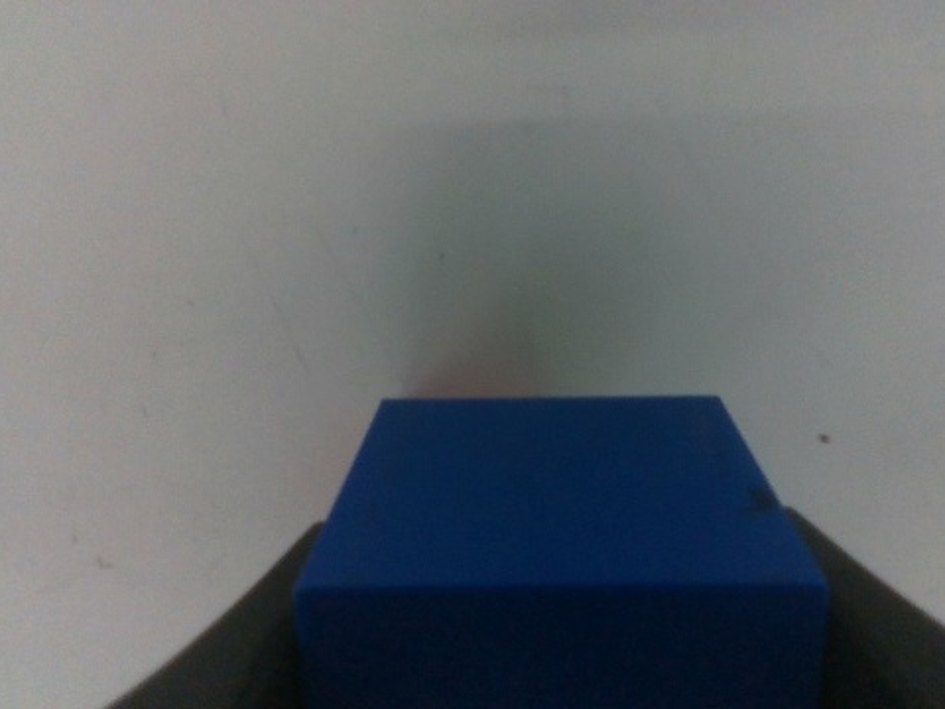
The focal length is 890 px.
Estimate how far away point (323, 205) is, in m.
0.295
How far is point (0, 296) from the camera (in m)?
0.281
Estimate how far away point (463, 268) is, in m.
0.302
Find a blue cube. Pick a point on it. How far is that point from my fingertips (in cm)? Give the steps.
Where the fingertips would meet: at (556, 587), depth ≈ 11.9 cm
Blue cube: at (560, 564), depth ≈ 14.0 cm
Ahead = object depth - fingertip depth = 14.0 - 11.9 = 2.1 cm
Right of the fingertips ≈ 0.1 cm
Down from the fingertips ≈ 0.2 cm
Total distance = sqrt(ahead^2 + right^2 + down^2) = sqrt(2.1^2 + 0.1^2 + 0.2^2) = 2.1 cm
